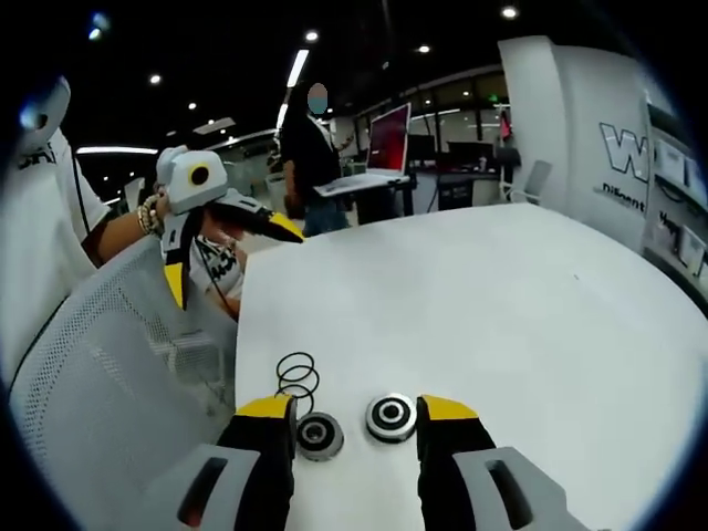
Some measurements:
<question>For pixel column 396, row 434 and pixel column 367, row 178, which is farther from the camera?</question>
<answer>pixel column 367, row 178</answer>
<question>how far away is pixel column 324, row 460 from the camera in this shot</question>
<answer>The depth is 147mm.</answer>
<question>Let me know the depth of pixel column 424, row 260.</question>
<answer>I'd say 419mm.</answer>
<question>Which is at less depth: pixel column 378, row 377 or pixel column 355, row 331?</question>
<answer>That would be pixel column 378, row 377.</answer>
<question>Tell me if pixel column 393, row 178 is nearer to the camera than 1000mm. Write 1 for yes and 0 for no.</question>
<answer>1</answer>
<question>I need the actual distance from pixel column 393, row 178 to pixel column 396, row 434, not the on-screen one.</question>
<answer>The distance is about 645mm.</answer>
